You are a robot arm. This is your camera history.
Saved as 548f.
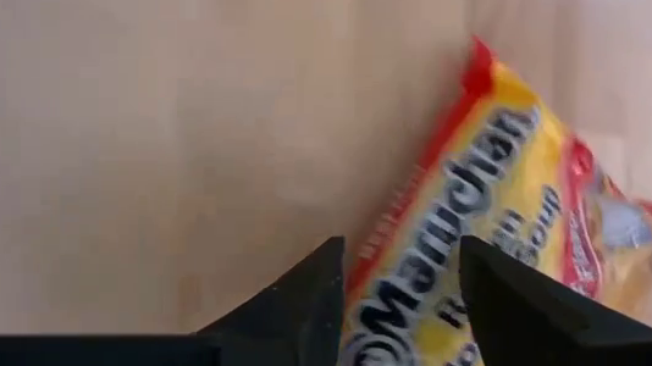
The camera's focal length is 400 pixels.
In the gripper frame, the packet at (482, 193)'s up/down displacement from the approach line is 1.3 centimetres up.
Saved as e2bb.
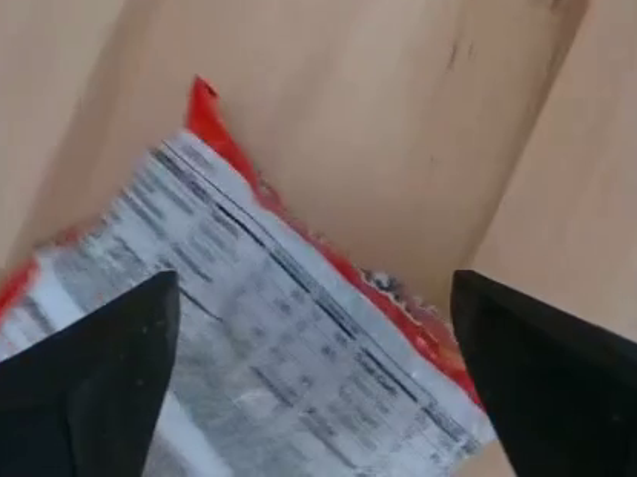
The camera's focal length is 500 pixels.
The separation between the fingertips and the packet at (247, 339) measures 6.0 centimetres.
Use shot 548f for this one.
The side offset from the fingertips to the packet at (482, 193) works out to 2.3 centimetres right.
